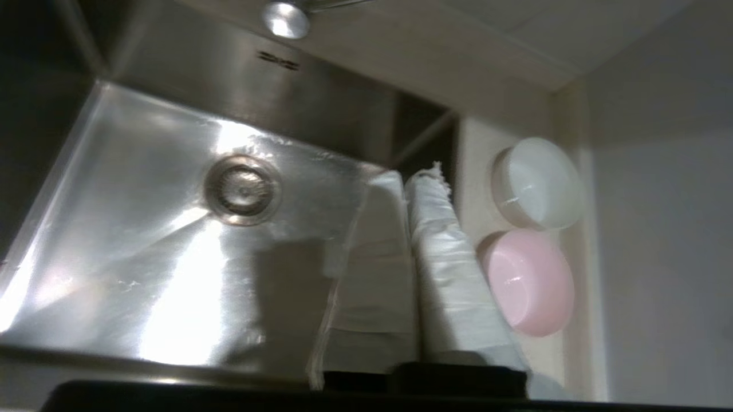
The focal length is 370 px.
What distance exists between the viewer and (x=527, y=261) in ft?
1.477

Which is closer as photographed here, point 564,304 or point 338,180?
point 564,304

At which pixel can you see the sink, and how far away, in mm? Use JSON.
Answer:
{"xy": [144, 258], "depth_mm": 510}

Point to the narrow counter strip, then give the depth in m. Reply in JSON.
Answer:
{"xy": [472, 154], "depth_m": 0.502}

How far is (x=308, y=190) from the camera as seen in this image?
62.1 cm

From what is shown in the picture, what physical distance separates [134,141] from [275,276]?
0.956 ft

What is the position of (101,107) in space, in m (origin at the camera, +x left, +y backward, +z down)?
(0.397, -0.539, -0.147)

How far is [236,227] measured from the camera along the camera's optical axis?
1.852 feet

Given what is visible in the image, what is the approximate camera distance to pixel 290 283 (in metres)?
0.563

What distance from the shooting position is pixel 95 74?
51.7 cm

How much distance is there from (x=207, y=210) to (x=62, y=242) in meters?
0.183

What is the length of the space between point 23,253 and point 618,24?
0.827 metres

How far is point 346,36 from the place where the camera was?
0.484 m

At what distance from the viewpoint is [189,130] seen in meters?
0.580

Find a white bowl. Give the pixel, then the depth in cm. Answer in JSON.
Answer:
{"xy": [538, 183], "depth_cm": 47.3}

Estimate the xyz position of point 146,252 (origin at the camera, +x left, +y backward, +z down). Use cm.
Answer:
(31.2, -51.3, 6.3)

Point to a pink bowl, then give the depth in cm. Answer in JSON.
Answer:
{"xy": [529, 280], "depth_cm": 45.1}

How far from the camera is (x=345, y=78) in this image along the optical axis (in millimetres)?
481

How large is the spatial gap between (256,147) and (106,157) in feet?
0.696
